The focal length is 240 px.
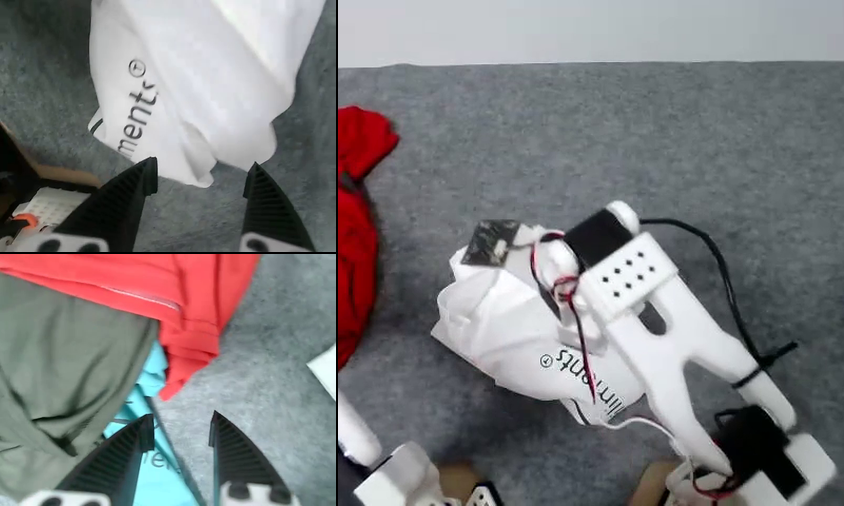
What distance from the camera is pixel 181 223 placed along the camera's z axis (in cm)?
26.7

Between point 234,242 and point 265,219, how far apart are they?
0.229 m

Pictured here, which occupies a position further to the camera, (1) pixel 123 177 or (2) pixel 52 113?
(2) pixel 52 113

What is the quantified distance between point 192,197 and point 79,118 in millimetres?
139

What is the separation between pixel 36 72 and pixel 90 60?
57 millimetres

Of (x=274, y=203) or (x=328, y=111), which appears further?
(x=328, y=111)

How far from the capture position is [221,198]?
251mm

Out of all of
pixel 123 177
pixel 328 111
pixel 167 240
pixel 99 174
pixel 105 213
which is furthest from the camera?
pixel 167 240

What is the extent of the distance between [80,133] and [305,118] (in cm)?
20.3

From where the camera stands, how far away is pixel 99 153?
231 millimetres

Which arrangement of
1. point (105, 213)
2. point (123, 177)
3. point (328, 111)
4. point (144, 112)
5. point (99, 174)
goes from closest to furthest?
1. point (105, 213)
2. point (123, 177)
3. point (144, 112)
4. point (328, 111)
5. point (99, 174)

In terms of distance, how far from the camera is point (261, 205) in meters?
0.091

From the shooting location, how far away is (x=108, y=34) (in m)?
0.155

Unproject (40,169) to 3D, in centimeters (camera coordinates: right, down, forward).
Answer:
(-13.5, 4.4, 24.2)

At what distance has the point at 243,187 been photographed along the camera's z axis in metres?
0.244

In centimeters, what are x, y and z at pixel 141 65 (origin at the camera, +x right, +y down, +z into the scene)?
(-2.1, -4.0, 15.6)

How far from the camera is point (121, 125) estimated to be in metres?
0.171

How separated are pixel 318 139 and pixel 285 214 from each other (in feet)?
0.532

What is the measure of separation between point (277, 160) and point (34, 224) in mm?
256

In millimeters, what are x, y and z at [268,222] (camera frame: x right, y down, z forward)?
(34, 34, 84)

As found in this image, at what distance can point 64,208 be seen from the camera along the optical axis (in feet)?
0.800

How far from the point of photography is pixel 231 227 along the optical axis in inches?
10.74

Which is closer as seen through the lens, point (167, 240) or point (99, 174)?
point (99, 174)
